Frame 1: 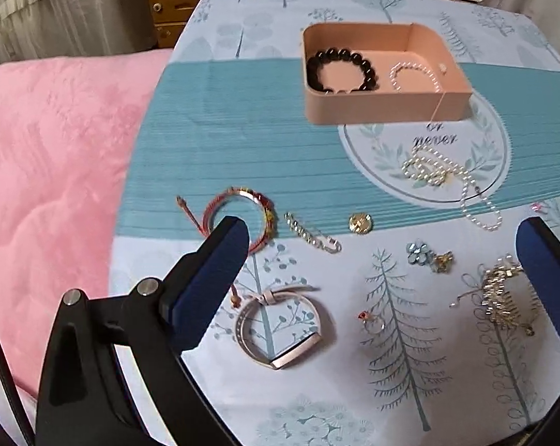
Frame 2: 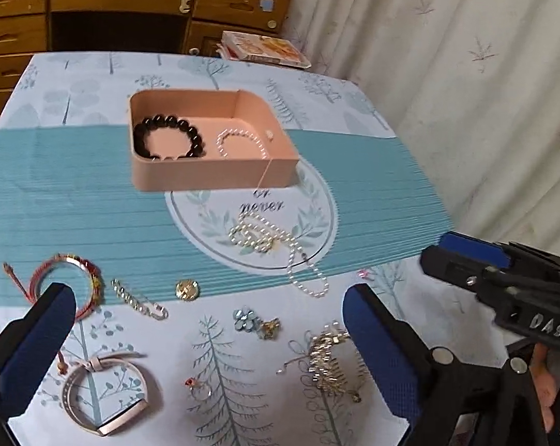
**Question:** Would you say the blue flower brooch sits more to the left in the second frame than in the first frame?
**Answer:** yes

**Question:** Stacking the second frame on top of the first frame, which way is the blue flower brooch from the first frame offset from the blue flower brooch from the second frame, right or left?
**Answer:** right

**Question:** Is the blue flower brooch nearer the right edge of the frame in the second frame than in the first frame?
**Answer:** no

